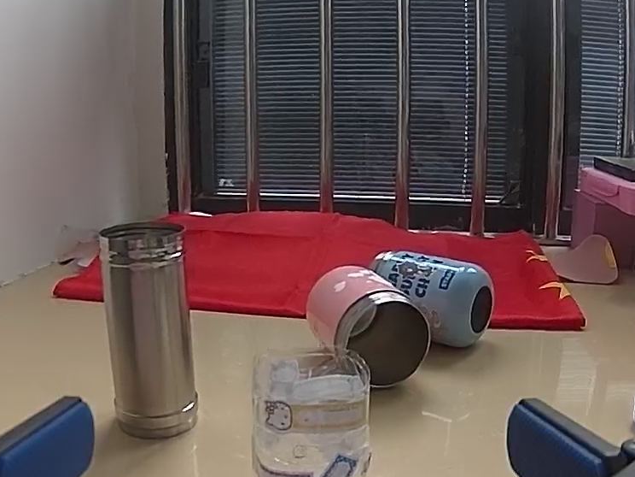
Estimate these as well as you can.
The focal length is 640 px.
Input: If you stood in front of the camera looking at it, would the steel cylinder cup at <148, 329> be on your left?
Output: no
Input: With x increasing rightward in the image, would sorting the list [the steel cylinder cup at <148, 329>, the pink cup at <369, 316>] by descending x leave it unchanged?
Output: no
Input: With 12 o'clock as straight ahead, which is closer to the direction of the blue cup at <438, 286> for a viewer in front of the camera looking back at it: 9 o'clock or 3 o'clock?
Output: 9 o'clock
